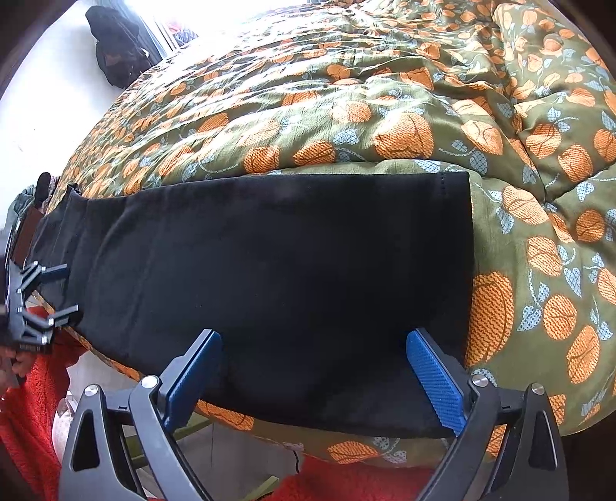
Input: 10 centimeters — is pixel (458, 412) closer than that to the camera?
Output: yes
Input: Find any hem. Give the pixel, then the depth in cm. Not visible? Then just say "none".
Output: (467, 231), 10.2 centimeters
